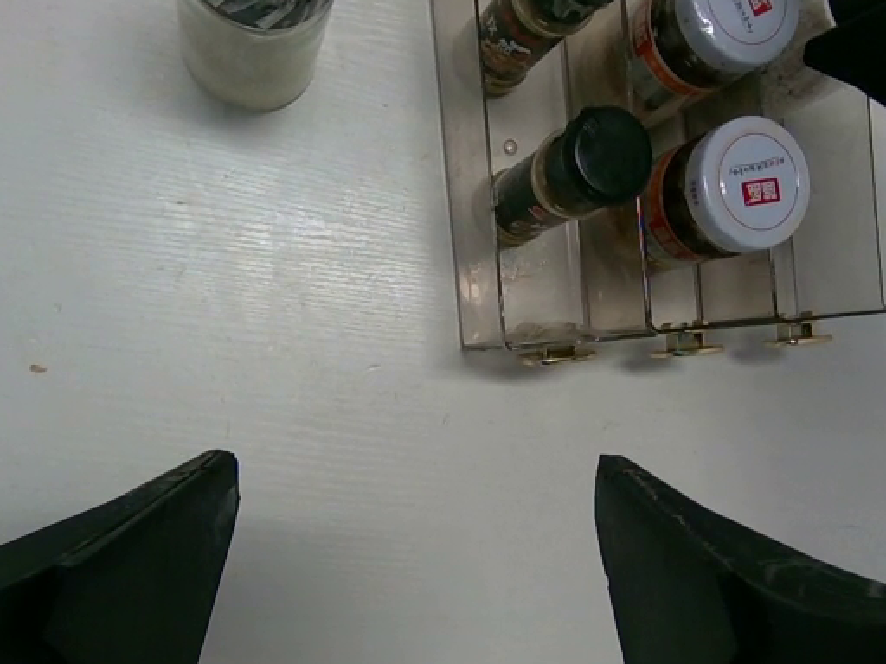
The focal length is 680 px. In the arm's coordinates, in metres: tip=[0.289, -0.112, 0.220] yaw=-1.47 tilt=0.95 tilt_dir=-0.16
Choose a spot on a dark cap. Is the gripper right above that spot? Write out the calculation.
Dark cap: pixel (606, 156)
Going straight down, the gripper lands at: (289, 433)
Offset right in the image ~ 0.110 m
Offset up in the image ~ 0.115 m
Image right, in the arm's axes = (cos(yaw), sin(yaw)) = (cos(-1.47), sin(-1.47)) = (0.101, -0.995)
Image up, in the arm's axes = (-sin(yaw), cos(yaw)) = (0.995, 0.101)
Move = offset right * image right + offset up * image up = 0.110 * (0.101, -0.995) + 0.115 * (0.995, 0.101) = (0.126, -0.098) m
New position = tip + move = (0.289, -0.112) + (0.126, -0.098) = (0.415, -0.210) m
Length of the move = sqrt(0.126**2 + (-0.098)**2) = 0.160 m
Lined up (within 0.02 m)? 0.160 >= 0.02, so no
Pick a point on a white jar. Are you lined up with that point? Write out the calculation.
White jar: pixel (251, 23)
Going straight down, the gripper lands at: (289, 433)
Offset right in the image ~ -0.027 m
Offset up in the image ~ 0.156 m
Image right, in the arm's axes = (cos(yaw), sin(yaw)) = (cos(-1.47), sin(-1.47)) = (0.101, -0.995)
Image up, in the arm's axes = (-sin(yaw), cos(yaw)) = (0.995, 0.101)
Move = offset right * image right + offset up * image up = -0.027 * (0.101, -0.995) + 0.156 * (0.995, 0.101) = (0.152, 0.043) m
New position = tip + move = (0.289, -0.112) + (0.152, 0.043) = (0.441, -0.069) m
Length of the move = sqrt(0.152**2 + 0.043**2) = 0.158 m
Lined up (within 0.02 m)? 0.158 >= 0.02, so no
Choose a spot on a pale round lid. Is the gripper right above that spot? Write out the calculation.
Pale round lid: pixel (748, 178)
Going straight down, the gripper lands at: (289, 433)
Offset right in the image ~ 0.191 m
Offset up in the image ~ 0.117 m
Image right, in the arm's axes = (cos(yaw), sin(yaw)) = (cos(-1.47), sin(-1.47)) = (0.101, -0.995)
Image up, in the arm's axes = (-sin(yaw), cos(yaw)) = (0.995, 0.101)
Move = offset right * image right + offset up * image up = 0.191 * (0.101, -0.995) + 0.117 * (0.995, 0.101) = (0.136, -0.178) m
New position = tip + move = (0.289, -0.112) + (0.136, -0.178) = (0.425, -0.290) m
Length of the move = sqrt(0.136**2 + (-0.178)**2) = 0.224 m
Lined up (within 0.02 m)? 0.224 >= 0.02, so no
